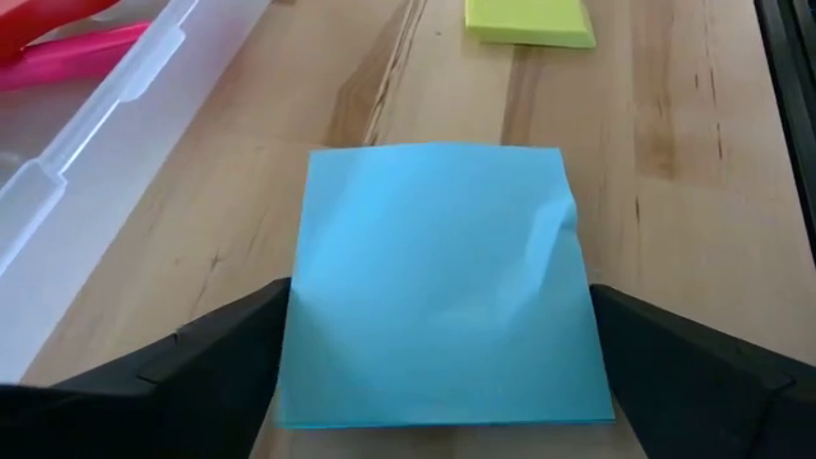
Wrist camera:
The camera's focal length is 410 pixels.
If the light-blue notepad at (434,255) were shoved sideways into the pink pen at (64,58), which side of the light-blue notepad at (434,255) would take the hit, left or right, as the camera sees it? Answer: left
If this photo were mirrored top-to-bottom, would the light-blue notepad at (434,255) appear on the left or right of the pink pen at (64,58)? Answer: right
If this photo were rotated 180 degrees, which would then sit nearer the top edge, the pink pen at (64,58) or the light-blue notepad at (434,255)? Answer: the light-blue notepad
